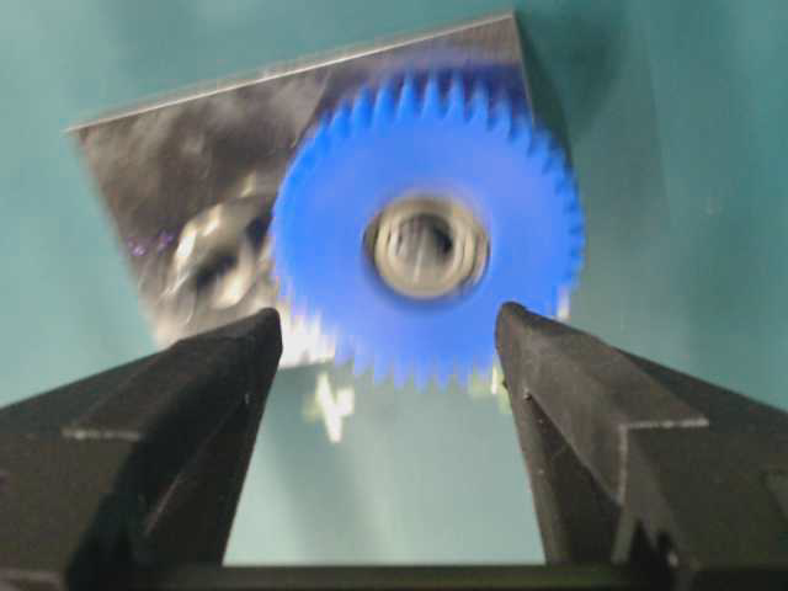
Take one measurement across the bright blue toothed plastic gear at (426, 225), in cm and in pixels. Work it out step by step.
Physical size ~ 7.9 cm
Edges: (313, 316), (545, 132)
Apparent size = sqrt((545 - 313)**2 + (316 - 132)**2) = 296 px
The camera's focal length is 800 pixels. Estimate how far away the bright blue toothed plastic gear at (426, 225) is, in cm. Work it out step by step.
Distance from the camera = focal length * physical size / apparent size = 800 * 7.9 / 296 = 21.4 cm
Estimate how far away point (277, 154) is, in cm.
25.7
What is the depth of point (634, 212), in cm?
27.3
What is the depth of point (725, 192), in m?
0.267
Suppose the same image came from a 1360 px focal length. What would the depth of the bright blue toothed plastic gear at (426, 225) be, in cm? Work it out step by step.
Distance from the camera = focal length * physical size / apparent size = 1360 * 7.9 / 296 = 36.3 cm
